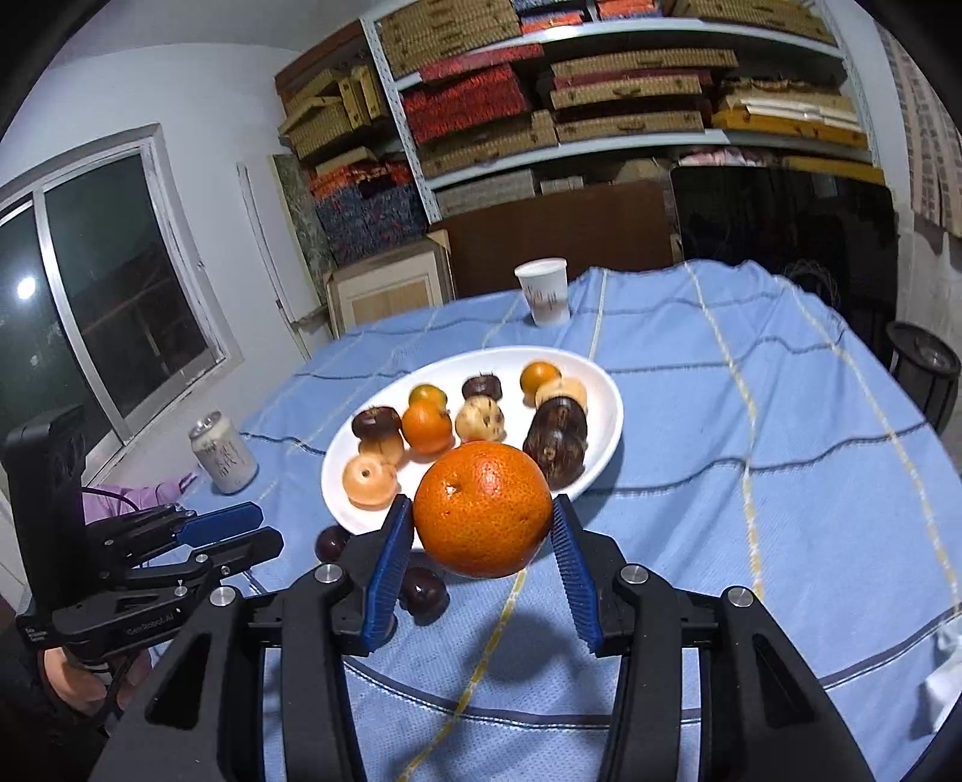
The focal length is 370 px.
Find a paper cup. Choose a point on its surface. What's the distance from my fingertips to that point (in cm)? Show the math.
Where the fingertips would meet: at (486, 512), depth ~ 12.9 cm
Paper cup: at (542, 278), depth ~ 46.6 cm
Forward = object depth - fingertip depth = 46.6 - 12.9 = 33.7 cm
Right of the fingertips ~ 7.8 cm
Down from the fingertips ~ -21.2 cm
Straight-line distance = sqrt(forward**2 + right**2 + down**2) = sqrt(33.7**2 + 7.8**2 + (-21.2)**2) = 40.6 cm
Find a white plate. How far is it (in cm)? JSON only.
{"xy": [606, 411], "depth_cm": 27.7}
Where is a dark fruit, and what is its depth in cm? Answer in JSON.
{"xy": [425, 598], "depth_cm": 19.4}
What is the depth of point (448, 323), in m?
0.629
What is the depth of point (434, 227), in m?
1.347
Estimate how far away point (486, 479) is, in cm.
10.9
